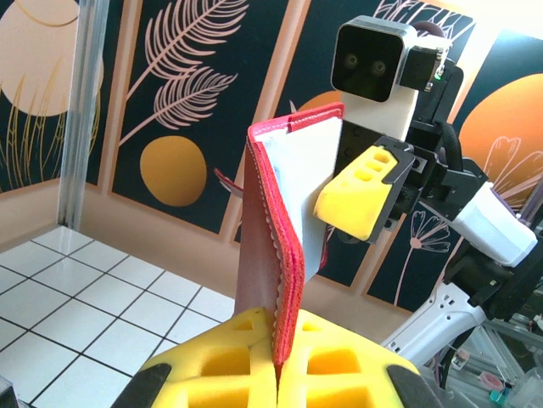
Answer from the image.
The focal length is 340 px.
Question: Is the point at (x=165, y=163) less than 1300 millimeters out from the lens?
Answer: Yes

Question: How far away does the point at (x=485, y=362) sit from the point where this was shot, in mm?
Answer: The point at (x=485, y=362) sits about 909 millimeters away.

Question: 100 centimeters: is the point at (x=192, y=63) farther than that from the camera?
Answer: No

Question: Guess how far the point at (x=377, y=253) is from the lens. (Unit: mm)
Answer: I'd estimate 779 millimeters.

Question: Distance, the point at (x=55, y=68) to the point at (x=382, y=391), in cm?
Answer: They're about 87.3 centimeters apart.

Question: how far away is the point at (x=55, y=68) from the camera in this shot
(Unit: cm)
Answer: Around 71.1 centimeters.

